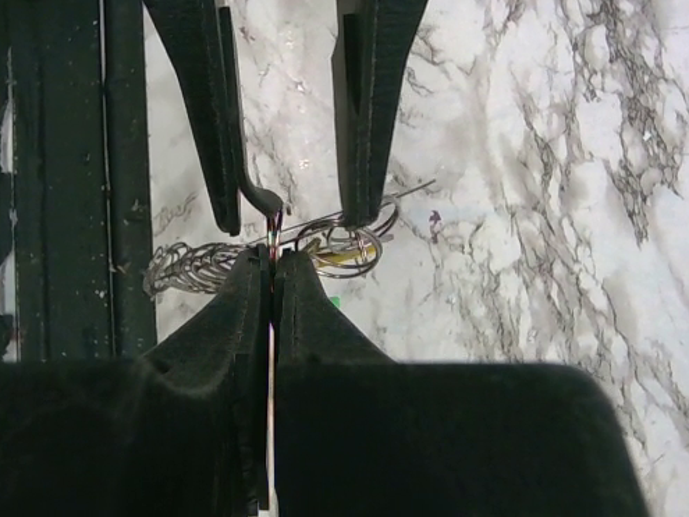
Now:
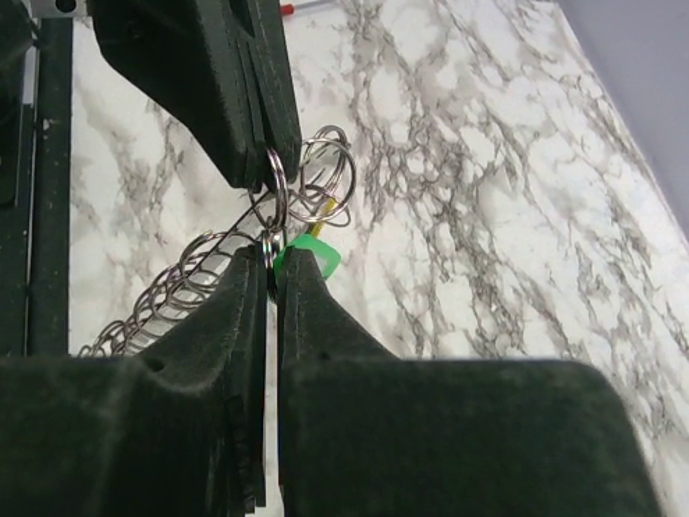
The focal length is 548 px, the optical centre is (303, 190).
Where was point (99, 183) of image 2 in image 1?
out of view
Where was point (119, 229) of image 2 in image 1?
hidden
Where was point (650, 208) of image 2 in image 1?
out of view
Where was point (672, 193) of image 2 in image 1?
out of view
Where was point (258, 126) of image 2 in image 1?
moved
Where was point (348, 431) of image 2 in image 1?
on the gripper
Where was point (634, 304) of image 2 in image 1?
out of view
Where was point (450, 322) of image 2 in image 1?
[589, 152]
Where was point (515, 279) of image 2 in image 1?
[684, 104]
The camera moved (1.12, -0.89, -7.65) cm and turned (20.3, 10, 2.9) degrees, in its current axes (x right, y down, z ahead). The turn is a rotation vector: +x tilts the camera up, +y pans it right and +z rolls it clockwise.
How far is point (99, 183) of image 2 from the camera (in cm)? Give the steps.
Same point in image 1: out of view, so can't triangulate
Depth ≈ 50.2 cm
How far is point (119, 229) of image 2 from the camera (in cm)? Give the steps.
Same point in image 1: hidden, so can't triangulate
Depth ≈ 48.6 cm
